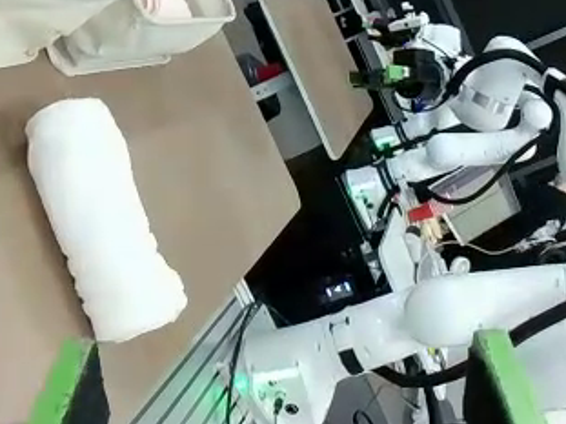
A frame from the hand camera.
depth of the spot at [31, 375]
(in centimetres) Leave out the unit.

45.9

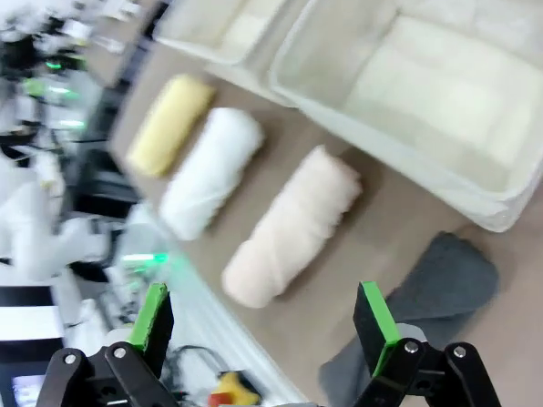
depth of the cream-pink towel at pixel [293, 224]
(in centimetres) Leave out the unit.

36.9

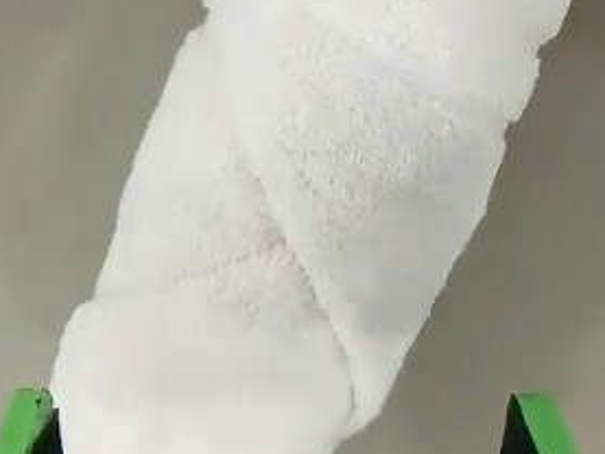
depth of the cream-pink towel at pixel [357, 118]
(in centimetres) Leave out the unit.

14.0

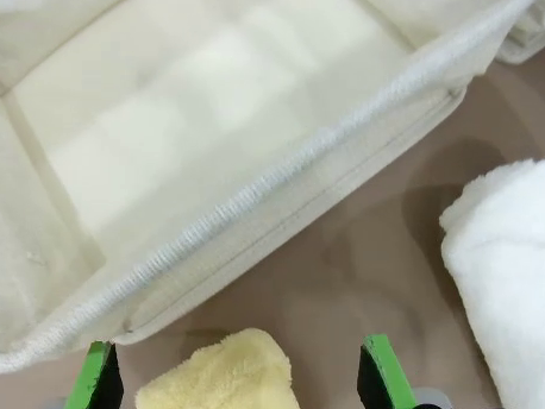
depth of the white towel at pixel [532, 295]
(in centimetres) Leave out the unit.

17.4

